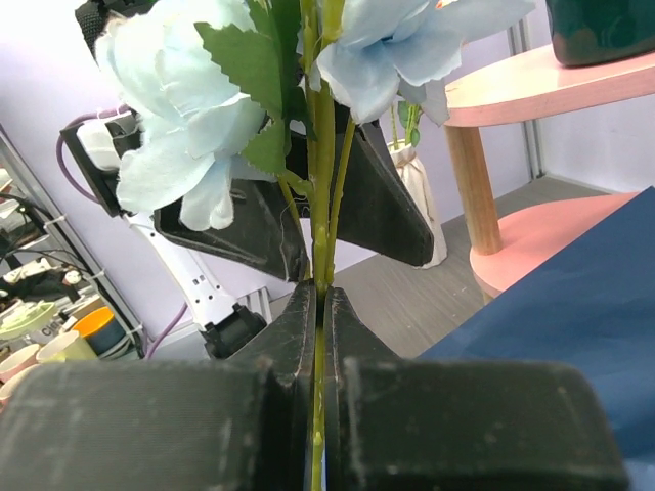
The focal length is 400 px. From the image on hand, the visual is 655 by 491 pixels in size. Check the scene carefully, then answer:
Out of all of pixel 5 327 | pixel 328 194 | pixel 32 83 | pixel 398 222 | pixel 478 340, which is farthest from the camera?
pixel 5 327

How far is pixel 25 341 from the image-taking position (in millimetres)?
876

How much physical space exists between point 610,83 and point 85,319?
1.037 m

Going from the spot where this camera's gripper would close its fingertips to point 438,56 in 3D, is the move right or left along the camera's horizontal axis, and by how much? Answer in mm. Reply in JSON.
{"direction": "right", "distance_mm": 30}

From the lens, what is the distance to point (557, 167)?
92.6cm

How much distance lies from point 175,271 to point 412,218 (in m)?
0.456

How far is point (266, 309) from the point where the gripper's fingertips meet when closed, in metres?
0.740

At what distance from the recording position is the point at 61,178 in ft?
2.477

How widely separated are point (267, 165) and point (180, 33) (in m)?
0.037

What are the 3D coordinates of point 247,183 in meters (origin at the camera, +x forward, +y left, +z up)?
(0.145, 0.030, 0.022)

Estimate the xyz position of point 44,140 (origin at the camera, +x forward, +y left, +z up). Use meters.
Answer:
(0.725, 0.520, 0.191)

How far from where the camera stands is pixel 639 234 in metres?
0.273

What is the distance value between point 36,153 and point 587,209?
2.879 feet

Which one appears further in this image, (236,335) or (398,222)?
(236,335)

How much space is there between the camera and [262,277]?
937 millimetres

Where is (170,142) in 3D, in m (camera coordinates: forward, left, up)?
(0.115, 0.046, 0.029)

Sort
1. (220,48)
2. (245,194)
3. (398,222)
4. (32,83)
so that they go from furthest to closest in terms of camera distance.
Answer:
(32,83)
(398,222)
(245,194)
(220,48)

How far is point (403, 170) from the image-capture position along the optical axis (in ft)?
2.266

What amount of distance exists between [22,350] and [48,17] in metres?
0.657

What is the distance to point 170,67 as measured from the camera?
10.2 cm

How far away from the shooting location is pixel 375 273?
82.3 cm

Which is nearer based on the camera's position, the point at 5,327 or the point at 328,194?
the point at 328,194

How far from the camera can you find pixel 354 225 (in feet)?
0.646

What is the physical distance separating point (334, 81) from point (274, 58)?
0.015 meters

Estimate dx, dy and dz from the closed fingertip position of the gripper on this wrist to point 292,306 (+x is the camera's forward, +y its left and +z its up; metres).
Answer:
(-0.033, 0.008, 0.000)

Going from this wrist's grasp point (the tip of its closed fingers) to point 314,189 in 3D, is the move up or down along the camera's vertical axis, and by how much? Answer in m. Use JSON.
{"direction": "up", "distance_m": 0.035}

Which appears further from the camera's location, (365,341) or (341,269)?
(341,269)
